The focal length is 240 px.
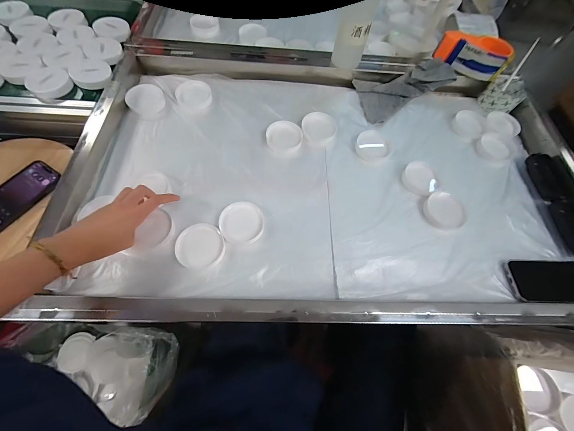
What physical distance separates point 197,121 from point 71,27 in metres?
0.406

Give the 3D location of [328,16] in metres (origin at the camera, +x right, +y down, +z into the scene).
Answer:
(0.111, -0.535, 0.656)

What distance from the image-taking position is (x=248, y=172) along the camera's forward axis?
1.630ft

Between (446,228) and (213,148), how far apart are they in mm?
490

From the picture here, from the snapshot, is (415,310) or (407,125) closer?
(415,310)

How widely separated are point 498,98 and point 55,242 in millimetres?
896

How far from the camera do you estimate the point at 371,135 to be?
548mm

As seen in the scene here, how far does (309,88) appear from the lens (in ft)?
1.981

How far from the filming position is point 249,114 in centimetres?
55.9

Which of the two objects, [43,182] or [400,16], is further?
[400,16]

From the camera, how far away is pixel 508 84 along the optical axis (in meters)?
0.623

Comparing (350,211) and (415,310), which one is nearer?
(415,310)

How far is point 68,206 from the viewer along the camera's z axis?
0.399 meters

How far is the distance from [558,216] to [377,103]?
1.438ft

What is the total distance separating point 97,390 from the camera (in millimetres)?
613

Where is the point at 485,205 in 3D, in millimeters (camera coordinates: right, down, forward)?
(400, -20, 491)

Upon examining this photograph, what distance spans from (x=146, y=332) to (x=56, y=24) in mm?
785

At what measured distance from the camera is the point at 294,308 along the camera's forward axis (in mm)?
348

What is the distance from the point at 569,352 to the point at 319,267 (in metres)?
0.338

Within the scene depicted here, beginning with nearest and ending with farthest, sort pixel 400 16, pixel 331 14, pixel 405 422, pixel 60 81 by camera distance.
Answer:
pixel 405 422, pixel 60 81, pixel 331 14, pixel 400 16

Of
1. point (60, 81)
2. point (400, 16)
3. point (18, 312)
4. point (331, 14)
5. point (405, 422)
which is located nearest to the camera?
point (18, 312)

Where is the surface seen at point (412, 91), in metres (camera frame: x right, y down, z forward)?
(0.314, -0.310, 0.609)

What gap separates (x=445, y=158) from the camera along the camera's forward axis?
542 millimetres
